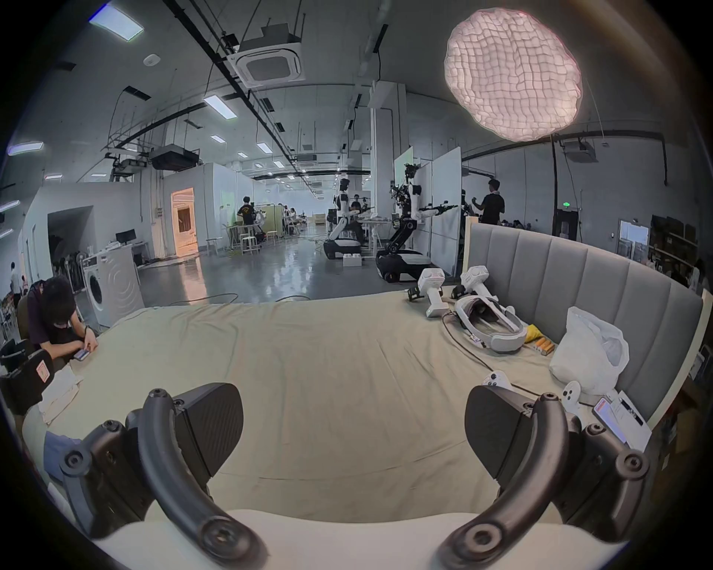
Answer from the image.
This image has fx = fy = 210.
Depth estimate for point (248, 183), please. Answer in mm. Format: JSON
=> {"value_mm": 6186}
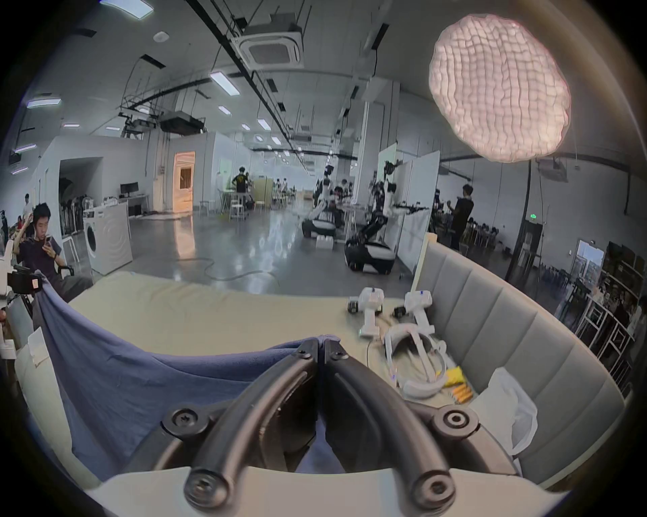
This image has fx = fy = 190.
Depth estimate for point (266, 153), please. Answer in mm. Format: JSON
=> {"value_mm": 6245}
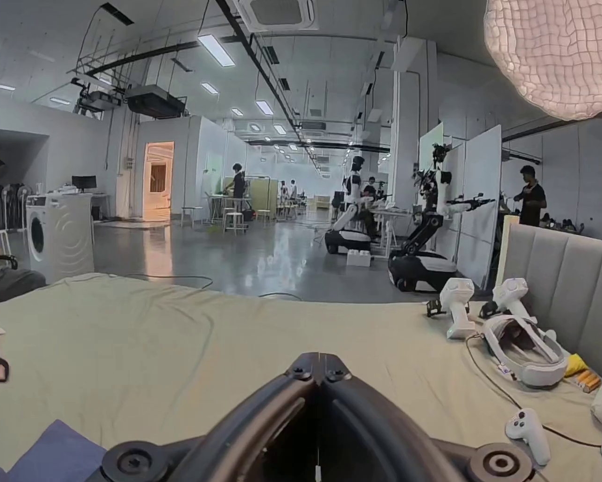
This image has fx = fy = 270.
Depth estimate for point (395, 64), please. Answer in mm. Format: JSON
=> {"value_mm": 3872}
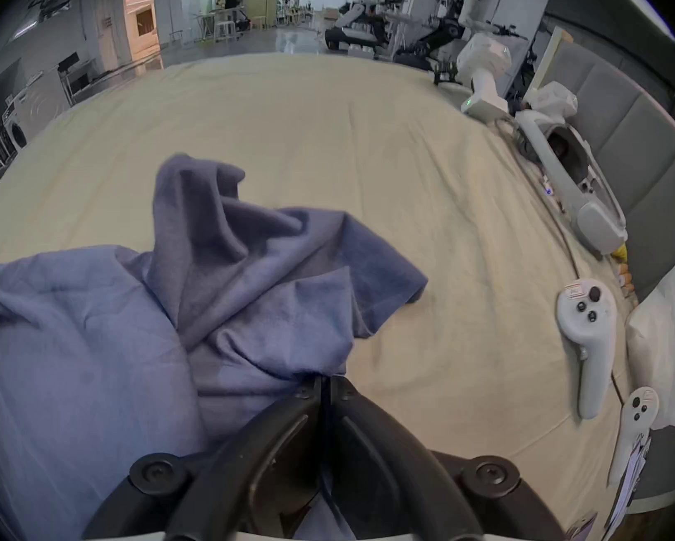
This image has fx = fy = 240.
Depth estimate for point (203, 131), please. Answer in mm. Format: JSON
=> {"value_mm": 190}
